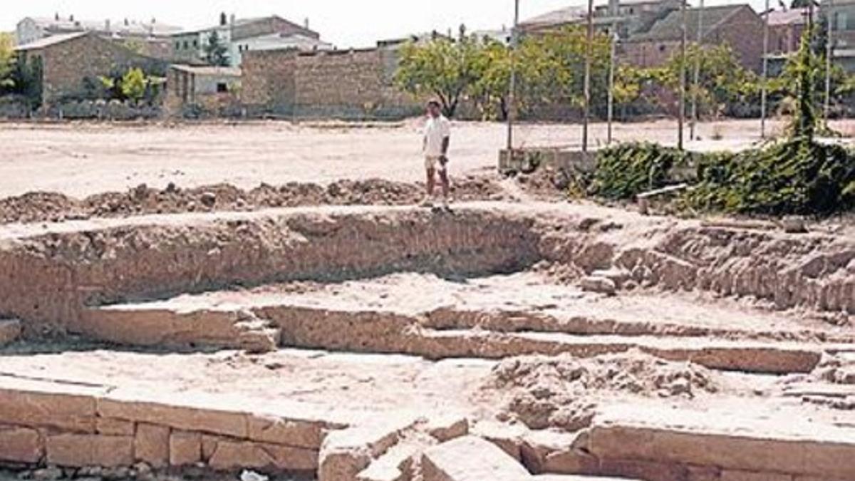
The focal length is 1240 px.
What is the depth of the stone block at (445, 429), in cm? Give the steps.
Opposite edges: (428, 434), (469, 422)
Real size ≈ 29.6 cm
Size in pixels = √((469 - 428)² + (434 - 422)²) = 43 px
Distance from the camera = focal length × real size / size in pixels = 1240 × 29.6 / 43 = 853.6 cm
